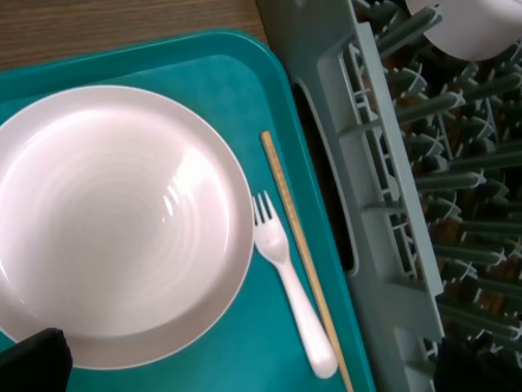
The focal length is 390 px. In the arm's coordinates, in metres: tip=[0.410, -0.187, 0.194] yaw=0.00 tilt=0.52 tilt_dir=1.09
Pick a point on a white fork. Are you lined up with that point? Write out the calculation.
White fork: pixel (272, 244)
Where the gripper would land: (183, 260)
Error right in the image ≈ 0.066 m
Error up in the image ≈ 0.012 m
Image right, in the arm's axes = (cos(yaw), sin(yaw)) = (cos(0.00), sin(0.00)) = (1.000, 0.000)
Image up, in the arm's axes = (-sin(yaw), cos(yaw)) = (0.000, 1.000)
Move = error right × image right + error up × image up = 0.066 × (1.000, 0.000) + 0.012 × (0.000, 1.000) = (0.066, 0.012) m
New position = tip + move = (0.410, -0.187) + (0.066, 0.012) = (0.476, -0.175) m
Distance to move = √(0.066² + 0.012²) = 0.067 m
Lined up (within 0.02 m)? 0.067 ≥ 0.02, so no
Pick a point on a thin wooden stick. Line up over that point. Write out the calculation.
Thin wooden stick: pixel (267, 140)
Where the gripper would land: (183, 260)
Error right in the image ≈ 0.062 m
Error up in the image ≈ 0.090 m
Image right, in the arm's axes = (cos(yaw), sin(yaw)) = (cos(0.00), sin(0.00)) = (1.000, 0.000)
Image up, in the arm's axes = (-sin(yaw), cos(yaw)) = (0.000, 1.000)
Move = error right × image right + error up × image up = 0.062 × (1.000, 0.000) + 0.090 × (0.000, 1.000) = (0.062, 0.090) m
New position = tip + move = (0.410, -0.187) + (0.062, 0.090) = (0.472, -0.097) m
Distance to move = √(0.062² + 0.090²) = 0.109 m
Already lined up (within 0.02 m)? 0.109 ≥ 0.02, so no
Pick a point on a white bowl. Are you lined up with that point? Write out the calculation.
White bowl: pixel (103, 216)
Where the gripper would land: (183, 260)
Error right in the image ≈ -0.054 m
Error up in the image ≈ 0.031 m
Image right, in the arm's axes = (cos(yaw), sin(yaw)) = (cos(0.00), sin(0.00)) = (1.000, 0.000)
Image up, in the arm's axes = (-sin(yaw), cos(yaw)) = (0.000, 1.000)
Move = error right × image right + error up × image up = -0.054 × (1.000, 0.000) + 0.031 × (0.000, 1.000) = (-0.054, 0.031) m
New position = tip + move = (0.410, -0.187) + (-0.054, 0.031) = (0.356, -0.156) m
Distance to move = √((-0.054)² + 0.031²) = 0.062 m
Lined up (within 0.02 m)? 0.062 ≥ 0.02, so no
